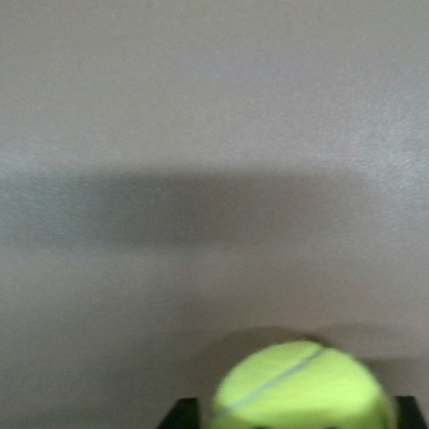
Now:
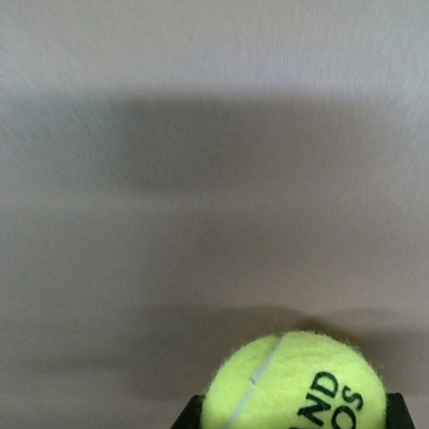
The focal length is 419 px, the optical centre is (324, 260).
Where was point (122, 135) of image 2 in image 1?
[184, 383]
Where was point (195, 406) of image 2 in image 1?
on the gripper
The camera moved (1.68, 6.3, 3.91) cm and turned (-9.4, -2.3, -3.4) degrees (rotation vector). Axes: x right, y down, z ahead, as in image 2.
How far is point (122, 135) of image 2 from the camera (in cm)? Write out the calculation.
In image 1: (184, 383)
Lens distortion: small
Without the rotation = (184, 383) rotated by (9.4, 2.3, 3.4) degrees = (202, 303)
Shift in y = 303 − 135 = 168 px
Pixels from centre = 303 − 260 = 43 px
Depth = (focal length × move down − pixels from centre × move ahead) / shift = (419 × 6.3 − 43 × 3.91) / 168 = (2639.7 − 168.13) / 168 = 2471.57 / 168 = 14.7 cm
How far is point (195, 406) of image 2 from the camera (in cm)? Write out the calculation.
In image 1: it moves with the camera, so can't triangulate
Depth by eye ≈ 14.5 cm
